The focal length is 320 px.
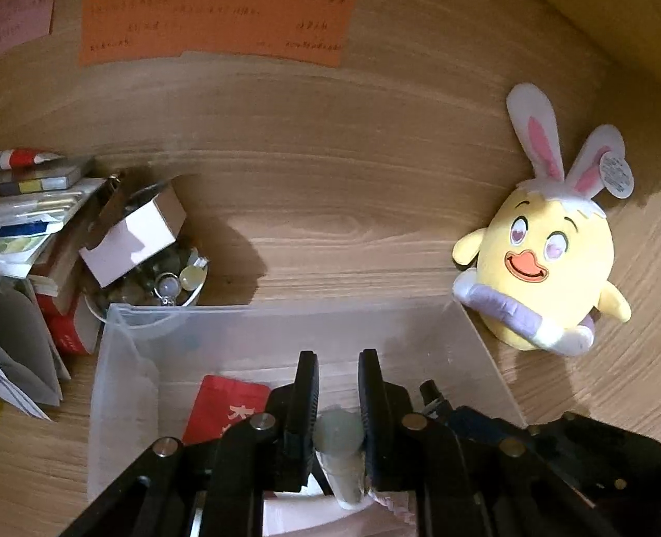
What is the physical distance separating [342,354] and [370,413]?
0.179 meters

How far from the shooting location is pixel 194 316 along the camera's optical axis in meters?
0.189

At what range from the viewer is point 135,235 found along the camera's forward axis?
0.187 metres

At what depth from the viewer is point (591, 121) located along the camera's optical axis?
0.274 metres

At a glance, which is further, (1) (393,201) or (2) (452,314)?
(1) (393,201)

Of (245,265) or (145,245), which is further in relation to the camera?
(245,265)

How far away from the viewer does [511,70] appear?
0.752ft

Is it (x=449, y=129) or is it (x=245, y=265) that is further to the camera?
(x=245, y=265)

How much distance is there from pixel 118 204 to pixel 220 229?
116 millimetres

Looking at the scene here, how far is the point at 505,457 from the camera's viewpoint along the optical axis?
0.058 meters

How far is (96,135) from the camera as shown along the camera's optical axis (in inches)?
7.52

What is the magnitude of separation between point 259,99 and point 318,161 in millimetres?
76

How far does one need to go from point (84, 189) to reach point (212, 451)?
19.3 centimetres

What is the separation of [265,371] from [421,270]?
23.4 centimetres

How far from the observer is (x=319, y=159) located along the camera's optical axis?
26.5 centimetres

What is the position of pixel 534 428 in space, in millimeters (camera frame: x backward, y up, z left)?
(-129, -84, -109)

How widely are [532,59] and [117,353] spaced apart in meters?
0.429

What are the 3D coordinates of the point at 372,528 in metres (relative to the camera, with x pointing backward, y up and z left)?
(-0.132, -0.144, -0.022)

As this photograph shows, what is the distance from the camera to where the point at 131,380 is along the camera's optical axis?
0.575 feet

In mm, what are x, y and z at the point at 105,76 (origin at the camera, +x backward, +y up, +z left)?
(-163, 147, 171)

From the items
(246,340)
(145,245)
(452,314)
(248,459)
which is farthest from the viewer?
(452,314)

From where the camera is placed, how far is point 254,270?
0.326 metres

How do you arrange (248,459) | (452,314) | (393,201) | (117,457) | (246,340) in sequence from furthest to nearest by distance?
1. (393,201)
2. (452,314)
3. (246,340)
4. (117,457)
5. (248,459)
